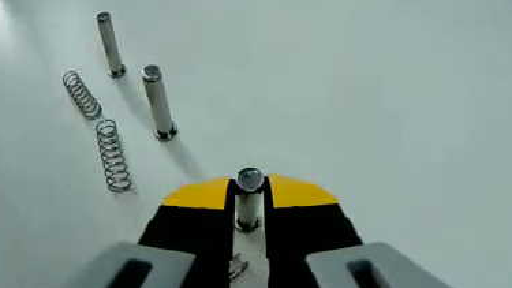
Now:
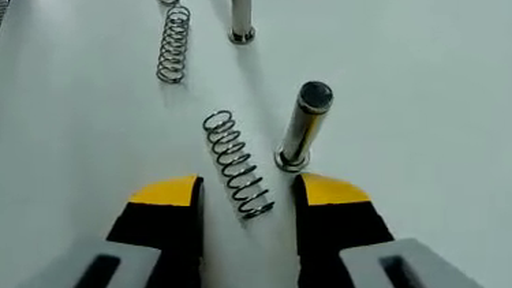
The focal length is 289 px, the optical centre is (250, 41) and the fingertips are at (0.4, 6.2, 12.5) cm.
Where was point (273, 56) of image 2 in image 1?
[198, 144]
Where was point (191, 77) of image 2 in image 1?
[136, 181]
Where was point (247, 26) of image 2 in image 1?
[169, 123]
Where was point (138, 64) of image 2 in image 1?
[82, 179]
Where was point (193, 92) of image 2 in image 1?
[141, 194]
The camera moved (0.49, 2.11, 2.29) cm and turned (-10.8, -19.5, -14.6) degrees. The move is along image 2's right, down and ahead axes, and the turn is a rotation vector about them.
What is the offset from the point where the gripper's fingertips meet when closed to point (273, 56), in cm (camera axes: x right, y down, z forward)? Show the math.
Match in image 1: (198, 144)
Lens distortion: too large to triangulate
Estimated depth ≈ 17.3 cm
Right of the camera = (x - centre x) * depth / focal length = (273 - 250) * 17.3 / 289 = 1.4 cm
Down from the camera = (y - centre y) * depth / focal length = (56 - 41) * 17.3 / 289 = 0.9 cm
From the fingertips = (right, down, depth) - fingertips = (1.4, 0.9, 17.3) - (0.4, 6.2, 12.5) = (1.0, -5.3, 4.8) cm
Between the fingers? no
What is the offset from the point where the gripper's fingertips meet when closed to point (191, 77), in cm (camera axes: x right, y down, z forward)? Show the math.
Match in image 1: (136, 181)
Lens distortion: too large to triangulate
Estimated depth ≈ 16.1 cm
Right of the camera = (x - centre x) * depth / focal length = (191 - 250) * 16.1 / 289 = -3.3 cm
Down from the camera = (y - centre y) * depth / focal length = (77 - 41) * 16.1 / 289 = 2.0 cm
From the fingertips = (right, down, depth) - fingertips = (-3.3, 2.0, 16.1) - (0.4, 6.2, 12.5) = (-3.7, -4.2, 3.6) cm
Between the fingers? no
